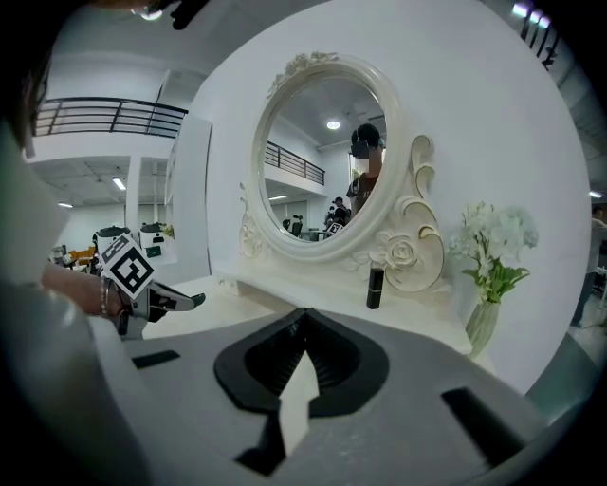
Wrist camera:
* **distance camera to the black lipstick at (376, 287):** 9 inches.
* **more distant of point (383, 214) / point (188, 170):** Point (188, 170).
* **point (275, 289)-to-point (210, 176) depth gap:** 23 inches.
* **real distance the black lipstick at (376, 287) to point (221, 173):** 39 inches.
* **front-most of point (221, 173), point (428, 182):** Point (428, 182).
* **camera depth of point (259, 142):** 19 inches.
